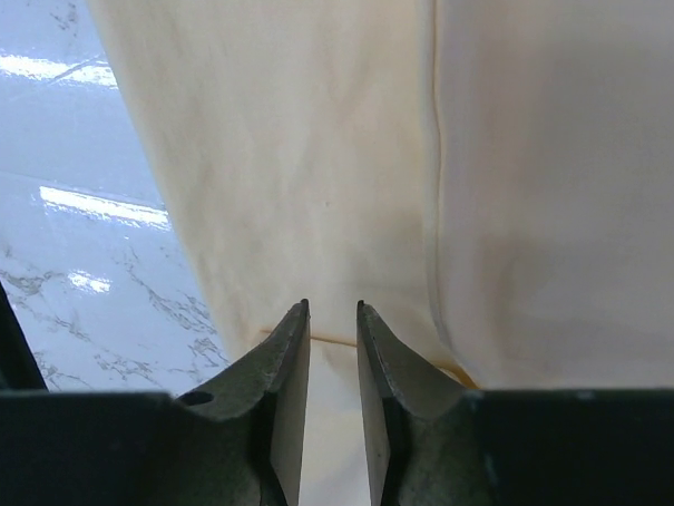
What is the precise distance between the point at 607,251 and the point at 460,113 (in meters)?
0.060

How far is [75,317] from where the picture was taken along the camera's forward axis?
9.87 inches

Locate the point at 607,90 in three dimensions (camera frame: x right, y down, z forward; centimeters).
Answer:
(7.1, -4.3, 11.4)

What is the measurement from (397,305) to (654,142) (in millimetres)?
95

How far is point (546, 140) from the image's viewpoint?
122 mm

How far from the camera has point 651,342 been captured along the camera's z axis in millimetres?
139

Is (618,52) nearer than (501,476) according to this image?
No

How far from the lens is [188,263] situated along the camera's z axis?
0.654ft

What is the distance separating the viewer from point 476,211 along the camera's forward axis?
0.136 metres

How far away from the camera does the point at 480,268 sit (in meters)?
0.146

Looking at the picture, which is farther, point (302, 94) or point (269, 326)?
point (269, 326)

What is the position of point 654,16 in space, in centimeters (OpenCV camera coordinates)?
(7.8, -5.9, 10.7)

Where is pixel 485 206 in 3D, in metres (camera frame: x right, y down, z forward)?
(0.046, -0.014, 0.134)

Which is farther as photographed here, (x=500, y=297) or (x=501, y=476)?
(x=500, y=297)

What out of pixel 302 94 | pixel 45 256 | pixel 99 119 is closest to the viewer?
pixel 302 94

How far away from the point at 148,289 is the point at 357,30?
158 millimetres

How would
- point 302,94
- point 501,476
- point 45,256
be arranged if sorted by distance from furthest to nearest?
point 45,256
point 302,94
point 501,476

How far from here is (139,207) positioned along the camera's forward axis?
0.632 ft

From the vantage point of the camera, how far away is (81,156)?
188 mm

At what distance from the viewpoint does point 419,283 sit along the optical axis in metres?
0.159

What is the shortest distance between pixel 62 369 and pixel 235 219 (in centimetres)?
19.8

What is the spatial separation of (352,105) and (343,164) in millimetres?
20
